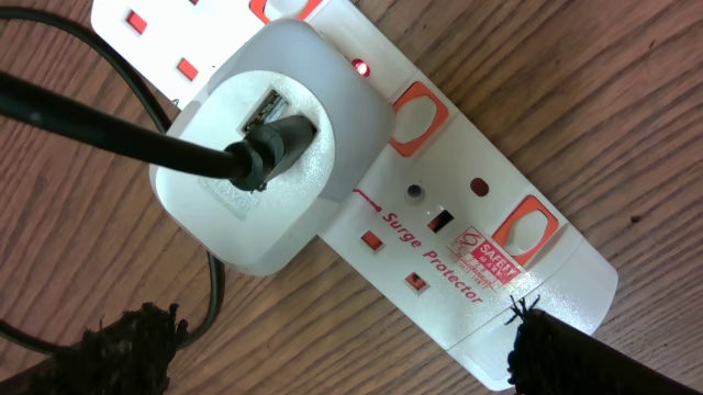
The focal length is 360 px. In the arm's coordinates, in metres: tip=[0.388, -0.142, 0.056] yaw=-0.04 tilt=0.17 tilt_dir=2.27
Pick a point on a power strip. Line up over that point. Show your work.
Power strip: at (445, 228)
Where the gripper would land: (361, 260)
Gap right in the image ≈ 0.029 m
Gap up in the image ≈ 0.015 m
Image right, in the arm's axes = (cos(yaw), sin(yaw)) = (cos(-0.04), sin(-0.04)) = (0.999, -0.040)
Image up, in the arm's axes = (-sin(yaw), cos(yaw)) = (0.040, 0.999)
Move = gap right * image right + gap up * image up = 0.029 * (0.999, -0.040) + 0.015 * (0.040, 0.999) = (0.030, 0.014) m
Target = tip + move = (0.388, -0.142) + (0.030, 0.014) = (0.418, -0.128) m
Distance to move = sqrt(0.030^2 + 0.014^2) = 0.033 m
Already lined up (within 0.02 m)? 0.033 >= 0.02, so no
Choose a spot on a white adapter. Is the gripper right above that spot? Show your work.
White adapter: at (287, 77)
Where the gripper would land: (361, 260)
Gap right in the image ≈ -0.015 m
Gap up in the image ≈ 0.063 m
Image right, in the arm's axes = (cos(yaw), sin(yaw)) = (cos(-0.04), sin(-0.04)) = (0.999, -0.040)
Image up, in the arm's axes = (-sin(yaw), cos(yaw)) = (0.040, 0.999)
Move = gap right * image right + gap up * image up = -0.015 * (0.999, -0.040) + 0.063 * (0.040, 0.999) = (-0.012, 0.064) m
Target = tip + move = (0.388, -0.142) + (-0.012, 0.064) = (0.376, -0.078) m
Distance to move = sqrt((-0.012)^2 + 0.064^2) = 0.065 m
Lined up (within 0.02 m)? 0.065 >= 0.02, so no
